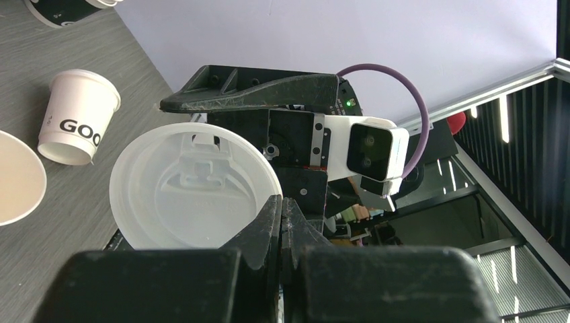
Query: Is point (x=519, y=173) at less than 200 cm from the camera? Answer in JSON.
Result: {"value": false}
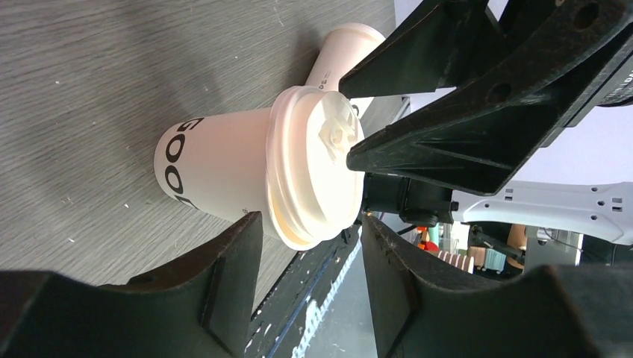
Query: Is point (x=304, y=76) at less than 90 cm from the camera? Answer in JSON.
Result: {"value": true}
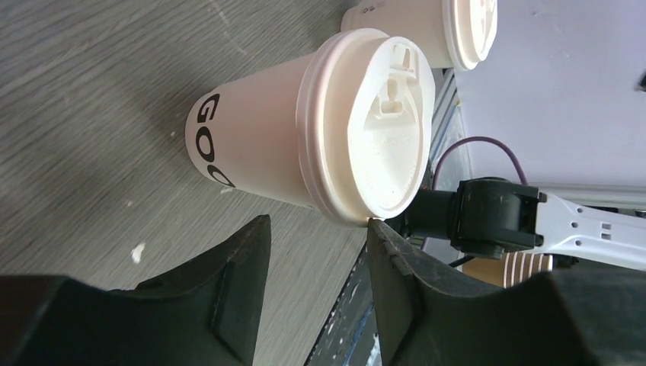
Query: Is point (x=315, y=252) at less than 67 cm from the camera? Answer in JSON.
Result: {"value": true}
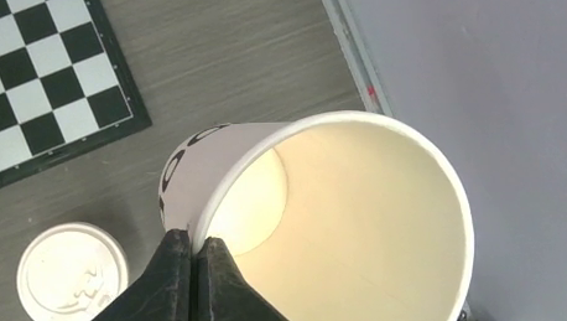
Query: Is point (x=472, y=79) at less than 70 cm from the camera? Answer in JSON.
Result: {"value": true}
